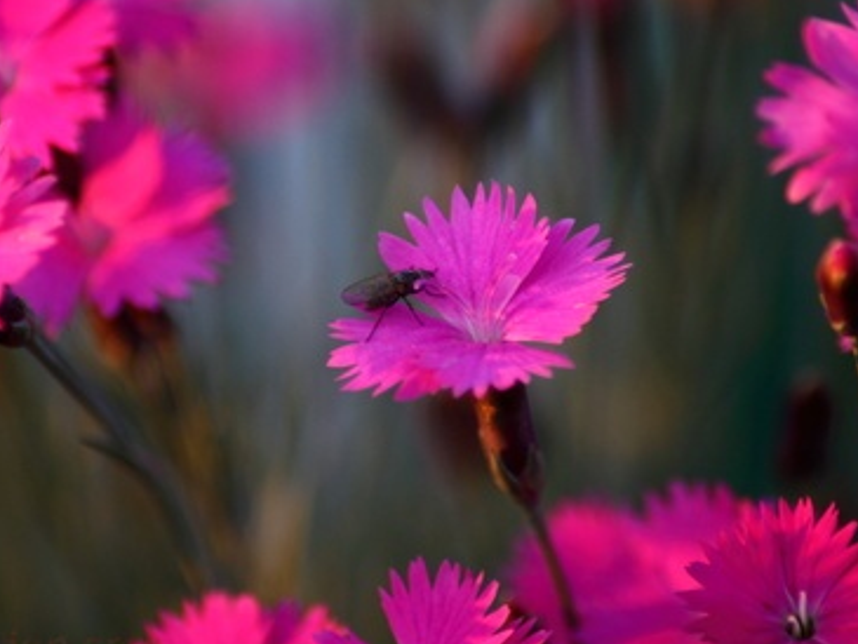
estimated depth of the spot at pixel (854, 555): 0.171m
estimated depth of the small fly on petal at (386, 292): 0.181m
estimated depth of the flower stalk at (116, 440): 0.200m
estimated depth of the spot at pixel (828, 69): 0.182m
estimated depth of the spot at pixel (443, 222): 0.179m
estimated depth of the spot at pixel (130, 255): 0.203m
